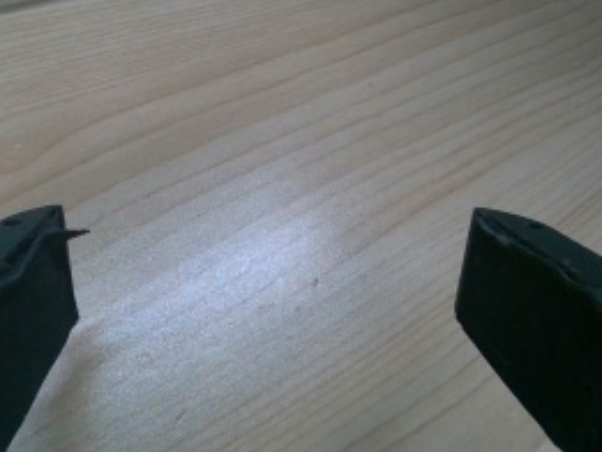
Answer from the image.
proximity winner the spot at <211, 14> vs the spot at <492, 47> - the spot at <211, 14>
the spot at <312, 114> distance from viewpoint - 174 millimetres
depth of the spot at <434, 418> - 132 millimetres
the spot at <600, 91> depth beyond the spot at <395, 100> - 37 millimetres
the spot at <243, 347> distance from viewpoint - 127 millimetres
